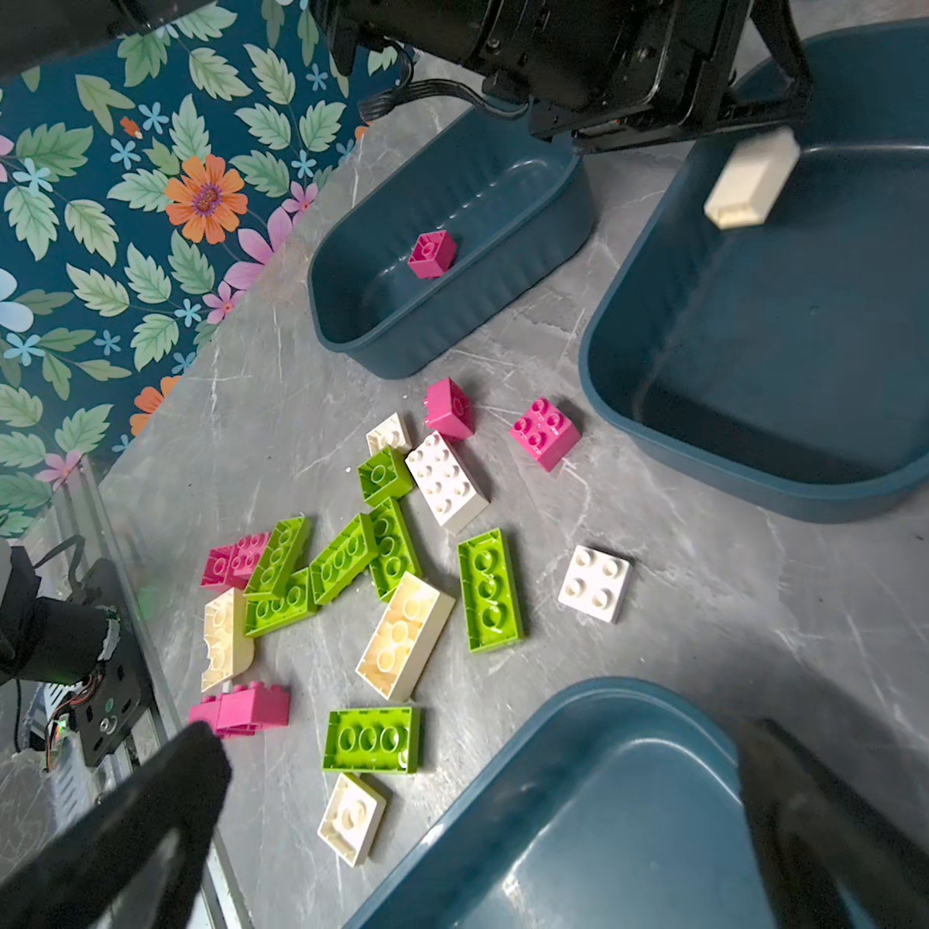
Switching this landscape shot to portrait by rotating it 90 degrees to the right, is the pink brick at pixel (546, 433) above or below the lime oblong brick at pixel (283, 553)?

Below

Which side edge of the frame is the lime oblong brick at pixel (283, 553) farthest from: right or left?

Right

